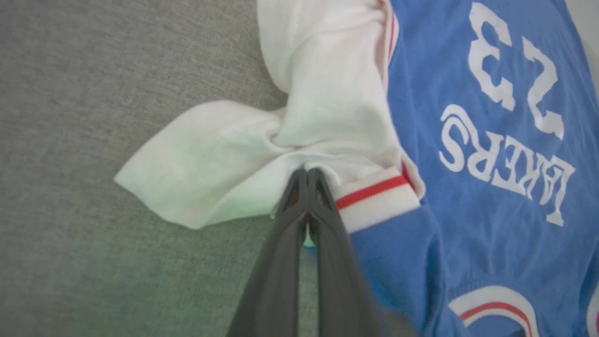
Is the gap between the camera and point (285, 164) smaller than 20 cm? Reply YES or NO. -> YES
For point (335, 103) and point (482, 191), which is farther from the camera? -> point (482, 191)
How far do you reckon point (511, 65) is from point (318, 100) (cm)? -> 19.1
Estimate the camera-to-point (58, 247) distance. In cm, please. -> 8.1
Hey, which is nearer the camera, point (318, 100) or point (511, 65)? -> point (318, 100)
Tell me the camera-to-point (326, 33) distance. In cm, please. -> 8.9
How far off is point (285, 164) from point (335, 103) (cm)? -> 3.1
